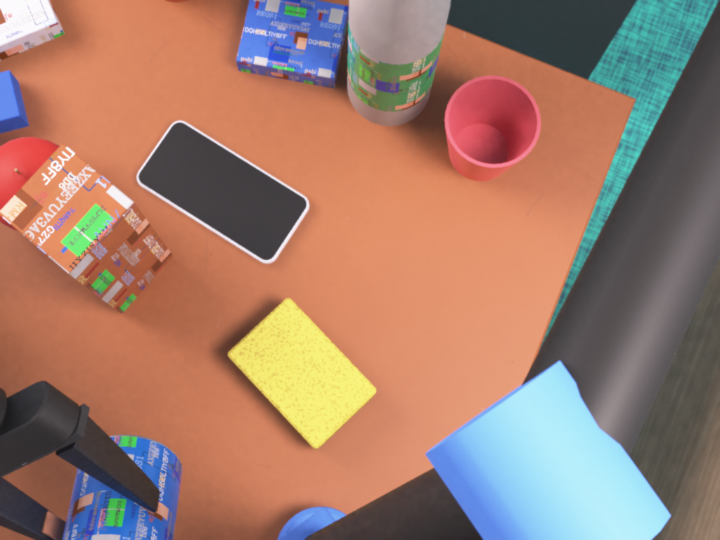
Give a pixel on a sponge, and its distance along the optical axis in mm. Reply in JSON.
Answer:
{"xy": [302, 373], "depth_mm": 920}

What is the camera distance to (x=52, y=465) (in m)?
0.94

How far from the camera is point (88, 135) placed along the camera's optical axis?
3.250 ft

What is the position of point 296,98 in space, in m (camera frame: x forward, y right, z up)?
(1.001, -0.058, 0.156)

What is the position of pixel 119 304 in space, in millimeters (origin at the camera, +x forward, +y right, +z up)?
(934, -204, -30)

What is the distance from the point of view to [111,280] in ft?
2.85

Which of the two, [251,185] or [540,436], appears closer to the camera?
[540,436]

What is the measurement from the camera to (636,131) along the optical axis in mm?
1922

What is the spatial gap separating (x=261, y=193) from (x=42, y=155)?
0.19 m

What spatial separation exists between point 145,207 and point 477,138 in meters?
0.30

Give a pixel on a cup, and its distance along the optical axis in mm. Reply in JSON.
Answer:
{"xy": [490, 126], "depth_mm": 995}

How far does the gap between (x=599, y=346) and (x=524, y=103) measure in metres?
0.59

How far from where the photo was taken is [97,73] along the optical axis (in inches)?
39.44

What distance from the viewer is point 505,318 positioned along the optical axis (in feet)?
3.17

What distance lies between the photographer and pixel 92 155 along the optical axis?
0.99 m

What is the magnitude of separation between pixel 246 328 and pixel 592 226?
106.0 cm

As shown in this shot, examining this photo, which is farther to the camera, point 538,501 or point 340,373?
point 340,373

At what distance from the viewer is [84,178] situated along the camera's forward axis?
2.577ft

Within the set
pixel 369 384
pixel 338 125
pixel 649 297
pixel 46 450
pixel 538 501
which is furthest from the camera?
pixel 338 125
